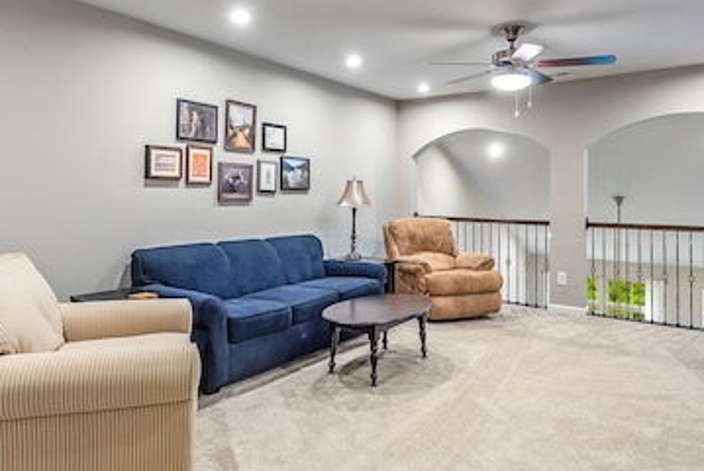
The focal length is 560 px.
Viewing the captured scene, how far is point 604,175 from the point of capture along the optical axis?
8.53m

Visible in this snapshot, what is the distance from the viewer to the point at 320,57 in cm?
506

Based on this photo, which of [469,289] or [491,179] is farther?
[491,179]

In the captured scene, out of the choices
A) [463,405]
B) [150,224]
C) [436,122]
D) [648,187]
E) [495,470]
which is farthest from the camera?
[648,187]

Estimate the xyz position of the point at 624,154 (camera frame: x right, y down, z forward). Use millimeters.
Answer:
(3776, -1159, 7948)

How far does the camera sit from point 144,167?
408 cm

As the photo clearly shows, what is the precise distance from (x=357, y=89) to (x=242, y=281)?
9.87ft

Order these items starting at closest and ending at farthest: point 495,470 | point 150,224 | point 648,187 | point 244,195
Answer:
1. point 495,470
2. point 150,224
3. point 244,195
4. point 648,187

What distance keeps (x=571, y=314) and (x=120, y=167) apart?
4.67m

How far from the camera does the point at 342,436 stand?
2.97 m

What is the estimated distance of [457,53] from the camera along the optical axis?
16.2 ft

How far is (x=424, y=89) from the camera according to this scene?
646 centimetres

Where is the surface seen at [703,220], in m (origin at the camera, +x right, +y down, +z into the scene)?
(5.21, -0.25, 8.63)

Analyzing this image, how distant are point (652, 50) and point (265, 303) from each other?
3.89 m

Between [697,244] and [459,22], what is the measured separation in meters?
7.23

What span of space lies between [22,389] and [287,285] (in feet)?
10.0

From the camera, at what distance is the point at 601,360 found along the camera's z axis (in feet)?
14.5

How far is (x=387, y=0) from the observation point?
362 cm

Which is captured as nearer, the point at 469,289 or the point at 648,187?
the point at 469,289

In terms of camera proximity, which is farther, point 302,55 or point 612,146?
point 612,146

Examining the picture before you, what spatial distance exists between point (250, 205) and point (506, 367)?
101 inches

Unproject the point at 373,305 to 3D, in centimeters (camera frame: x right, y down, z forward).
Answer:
(15, 51, 418)

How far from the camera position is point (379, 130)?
271 inches
